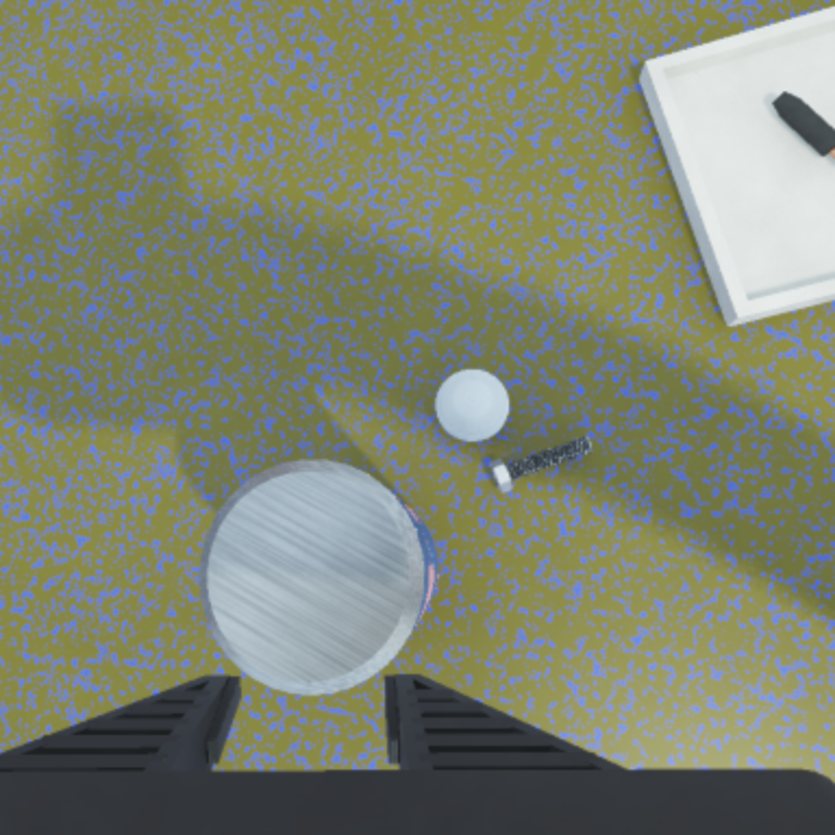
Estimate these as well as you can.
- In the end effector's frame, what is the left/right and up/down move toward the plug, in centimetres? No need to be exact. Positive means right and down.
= [21, -16]
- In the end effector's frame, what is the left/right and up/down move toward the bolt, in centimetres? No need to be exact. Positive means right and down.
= [9, -1]
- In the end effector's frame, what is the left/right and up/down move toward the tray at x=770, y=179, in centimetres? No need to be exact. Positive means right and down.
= [19, -14]
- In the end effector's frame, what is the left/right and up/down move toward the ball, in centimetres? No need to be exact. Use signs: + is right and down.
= [5, -4]
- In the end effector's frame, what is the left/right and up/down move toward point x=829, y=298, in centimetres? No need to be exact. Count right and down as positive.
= [21, -8]
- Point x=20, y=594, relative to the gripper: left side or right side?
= left
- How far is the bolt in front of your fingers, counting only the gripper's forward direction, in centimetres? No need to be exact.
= 18
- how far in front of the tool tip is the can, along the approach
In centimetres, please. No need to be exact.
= 7
